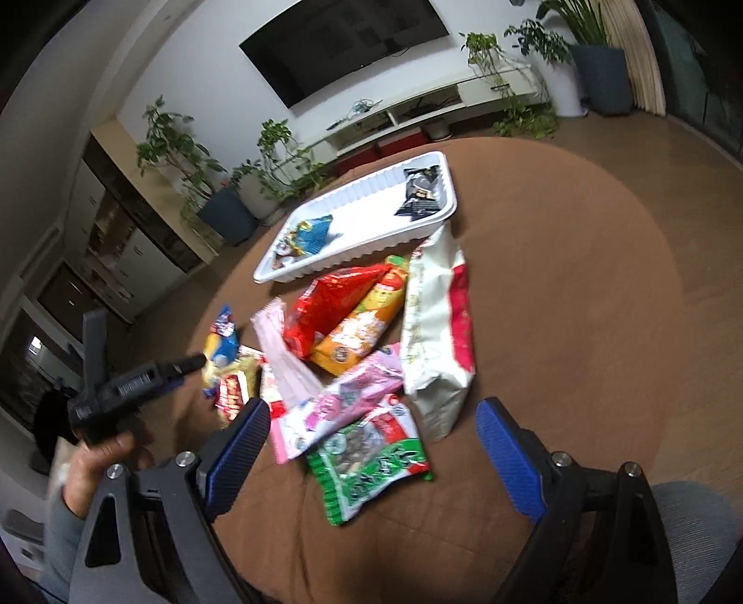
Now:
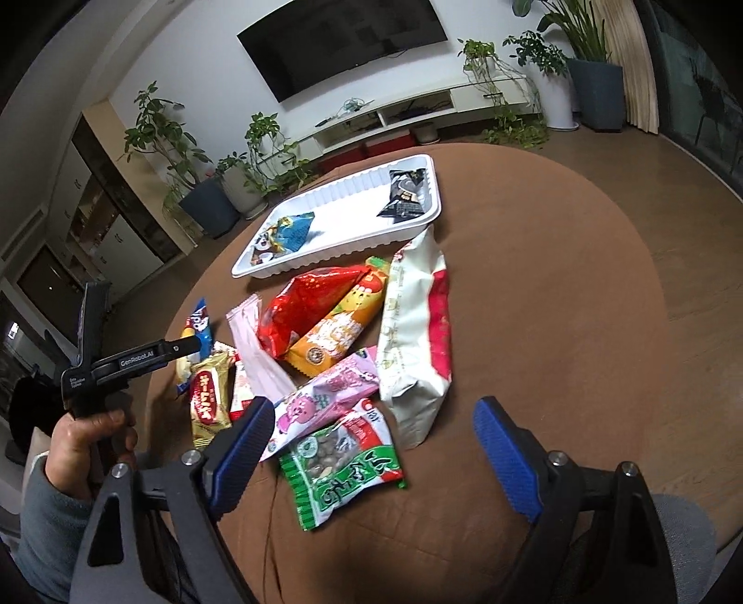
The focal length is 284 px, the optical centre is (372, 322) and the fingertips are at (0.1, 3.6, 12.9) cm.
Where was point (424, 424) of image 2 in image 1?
[449, 416]
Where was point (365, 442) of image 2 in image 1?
[391, 436]
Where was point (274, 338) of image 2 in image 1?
[299, 339]
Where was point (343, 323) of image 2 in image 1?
[367, 321]
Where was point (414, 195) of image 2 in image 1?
[429, 192]
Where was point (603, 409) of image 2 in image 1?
[619, 400]
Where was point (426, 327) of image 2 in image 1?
[448, 321]
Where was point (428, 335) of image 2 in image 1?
[450, 329]
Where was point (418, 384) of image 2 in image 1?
[441, 377]
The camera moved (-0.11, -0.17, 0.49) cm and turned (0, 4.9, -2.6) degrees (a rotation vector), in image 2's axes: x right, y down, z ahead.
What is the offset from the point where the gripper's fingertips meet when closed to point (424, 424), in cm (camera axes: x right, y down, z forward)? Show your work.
In image 1: (449, 416)
Lens distortion: small
Without the rotation = (449, 416) rotated by (0, -4.9, 2.6) degrees = (419, 417)
Shift in y = 417 - 424 = -7 px, too small to triangulate
Estimated depth ≈ 15.7 cm
Right of the camera ≈ 3.1 cm
Down from the camera ≈ 6.0 cm
Offset = (right, down, depth) - fingertips = (3.1, 6.0, 15.7) - (0.1, 3.6, 12.9) = (3.0, 2.4, 2.8) cm
Would closing now pinch that exact spot? no
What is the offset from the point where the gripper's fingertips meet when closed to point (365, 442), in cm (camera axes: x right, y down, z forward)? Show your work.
In image 1: (391, 436)
Lens distortion: small
Without the rotation = (391, 436) rotated by (0, -4.9, 2.6) degrees = (362, 436)
Shift in y = 436 - 442 = -6 px, too small to triangulate
Estimated depth ≈ 16.8 cm
Right of the camera ≈ -0.4 cm
Down from the camera ≈ 7.5 cm
Offset = (right, down, depth) - fingertips = (-0.4, 7.5, 16.8) - (0.1, 3.6, 12.9) = (-0.5, 3.9, 3.9) cm
Would closing now pinch that exact spot? no
